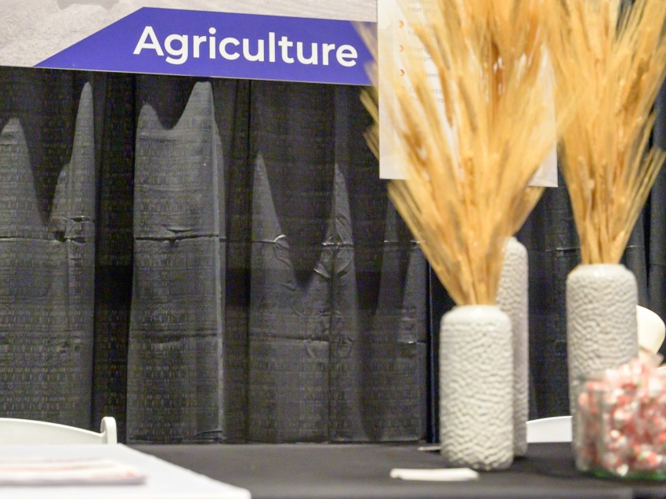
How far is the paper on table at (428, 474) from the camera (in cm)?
107.7
